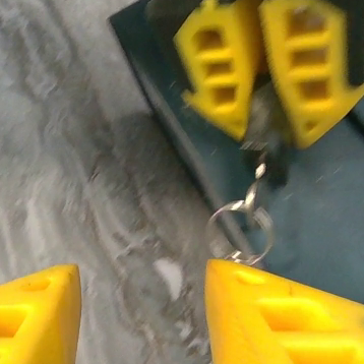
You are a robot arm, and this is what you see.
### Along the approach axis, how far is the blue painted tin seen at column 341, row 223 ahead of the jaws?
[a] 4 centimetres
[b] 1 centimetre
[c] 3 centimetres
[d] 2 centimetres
a

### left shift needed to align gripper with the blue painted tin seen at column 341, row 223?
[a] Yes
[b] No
b

